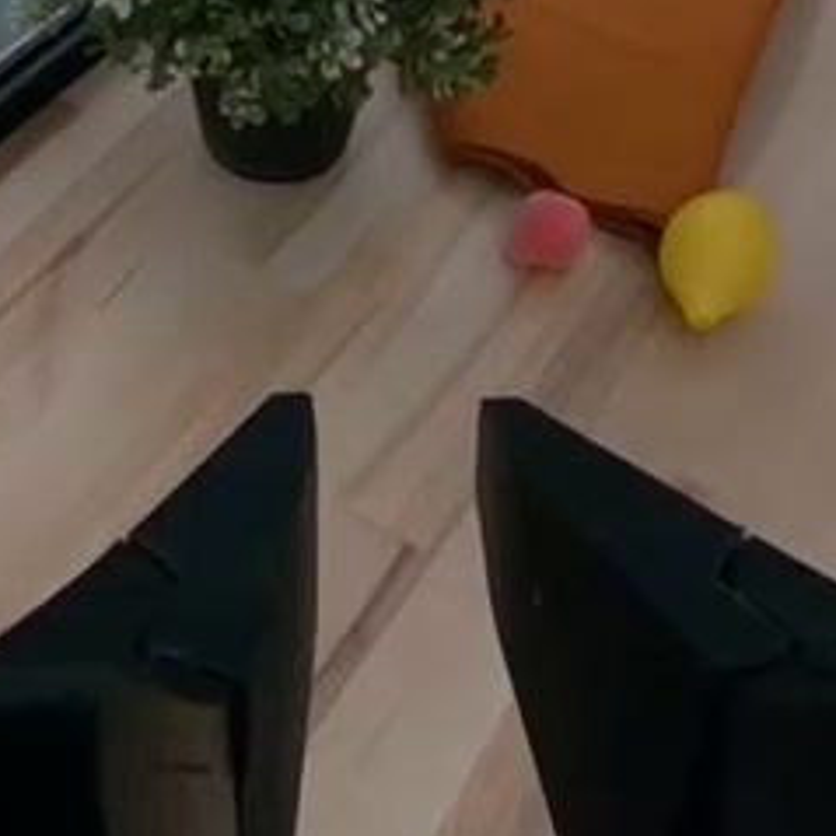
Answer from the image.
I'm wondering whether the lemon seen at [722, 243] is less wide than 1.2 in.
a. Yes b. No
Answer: b
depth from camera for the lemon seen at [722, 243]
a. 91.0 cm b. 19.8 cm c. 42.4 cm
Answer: c
